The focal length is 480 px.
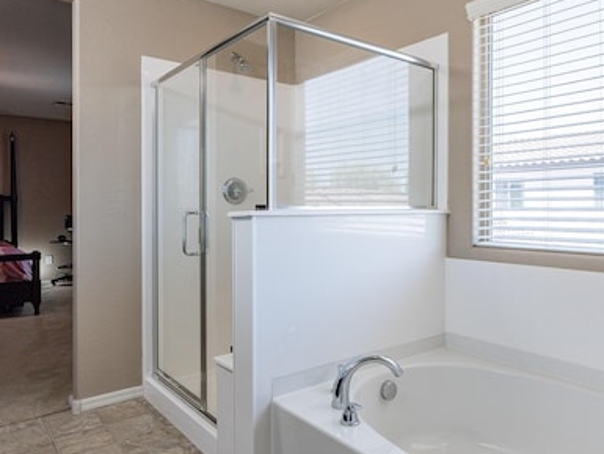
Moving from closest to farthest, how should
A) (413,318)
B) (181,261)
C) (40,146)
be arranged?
(413,318) → (181,261) → (40,146)

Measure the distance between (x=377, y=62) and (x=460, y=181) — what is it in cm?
73

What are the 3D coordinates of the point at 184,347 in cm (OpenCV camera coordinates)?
(-65, 67, 278)

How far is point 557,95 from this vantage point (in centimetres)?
194

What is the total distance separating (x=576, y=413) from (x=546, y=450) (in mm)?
192

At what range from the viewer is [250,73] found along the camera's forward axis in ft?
7.17

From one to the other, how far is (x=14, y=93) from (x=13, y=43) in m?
1.98

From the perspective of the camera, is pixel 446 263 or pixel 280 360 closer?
pixel 280 360

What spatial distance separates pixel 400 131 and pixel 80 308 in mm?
1984

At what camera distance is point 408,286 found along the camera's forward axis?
2.24 meters

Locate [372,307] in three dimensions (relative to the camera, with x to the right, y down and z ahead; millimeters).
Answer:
(319, 354, 2126)

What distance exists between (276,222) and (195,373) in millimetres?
1184

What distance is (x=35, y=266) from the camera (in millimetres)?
5376

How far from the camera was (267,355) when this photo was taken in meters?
1.84

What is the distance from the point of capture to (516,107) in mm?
2097

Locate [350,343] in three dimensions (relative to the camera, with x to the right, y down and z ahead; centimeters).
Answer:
(21, 49, 205)

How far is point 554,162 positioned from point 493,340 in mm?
849

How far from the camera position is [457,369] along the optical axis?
2.10 meters

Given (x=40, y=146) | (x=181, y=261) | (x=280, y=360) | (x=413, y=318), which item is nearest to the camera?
(x=280, y=360)

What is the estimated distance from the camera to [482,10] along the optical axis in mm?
2158

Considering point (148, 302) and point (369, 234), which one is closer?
point (369, 234)

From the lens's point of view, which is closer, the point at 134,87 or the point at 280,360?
the point at 280,360

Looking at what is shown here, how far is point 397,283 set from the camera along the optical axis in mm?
2205
